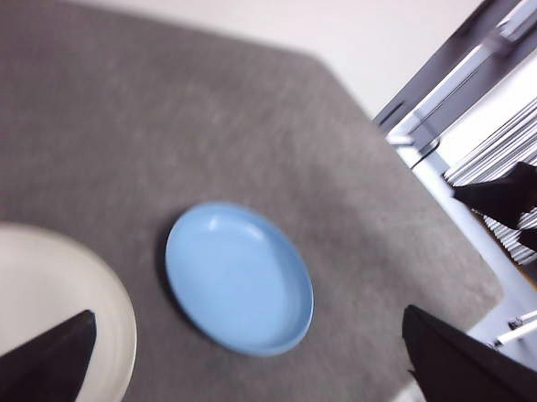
The lateral offset of the white plate at column 16, row 312 from the gripper fingertips is 20.2 centimetres to the left.
Relative to the gripper, the blue plate at column 240, row 277 is on the left.
The approach depth from the fingertips to the white plate at column 16, row 312 is about 20.2 centimetres.
In this image, the depth of the blue plate at column 240, row 277 is roughly 50.8 centimetres.
